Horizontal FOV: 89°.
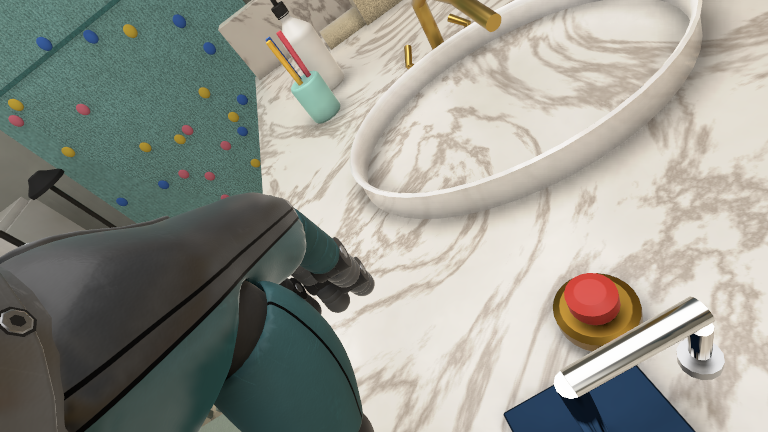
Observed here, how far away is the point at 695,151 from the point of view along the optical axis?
40.2 cm

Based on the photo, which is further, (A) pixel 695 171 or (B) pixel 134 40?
(B) pixel 134 40

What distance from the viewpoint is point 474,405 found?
0.35 metres

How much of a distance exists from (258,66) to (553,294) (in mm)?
1313

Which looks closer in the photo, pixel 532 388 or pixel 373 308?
pixel 532 388

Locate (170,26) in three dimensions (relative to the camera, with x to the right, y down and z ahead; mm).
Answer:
(-989, -877, 1825)

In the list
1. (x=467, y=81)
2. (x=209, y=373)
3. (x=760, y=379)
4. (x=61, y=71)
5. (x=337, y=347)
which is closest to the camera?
(x=209, y=373)

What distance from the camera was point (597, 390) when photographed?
30.5 centimetres

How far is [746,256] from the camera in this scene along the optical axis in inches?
12.66

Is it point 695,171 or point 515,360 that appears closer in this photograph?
point 515,360

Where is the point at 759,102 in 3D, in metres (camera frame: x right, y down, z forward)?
(0.381, -0.115, 0.400)

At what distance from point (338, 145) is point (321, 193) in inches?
5.26

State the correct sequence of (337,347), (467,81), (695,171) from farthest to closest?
(467,81)
(695,171)
(337,347)

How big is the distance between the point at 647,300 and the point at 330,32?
1.14 meters

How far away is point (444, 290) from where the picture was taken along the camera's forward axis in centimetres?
44.8

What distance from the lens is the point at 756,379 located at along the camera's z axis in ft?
0.89

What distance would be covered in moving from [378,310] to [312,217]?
25.8 cm

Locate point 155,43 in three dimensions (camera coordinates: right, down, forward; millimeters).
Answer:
(-1071, -808, 1847)

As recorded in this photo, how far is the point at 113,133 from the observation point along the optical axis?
6.627ft

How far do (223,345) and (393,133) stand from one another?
0.67 meters

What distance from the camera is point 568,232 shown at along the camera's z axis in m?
0.42

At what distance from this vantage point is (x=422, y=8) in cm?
73.2
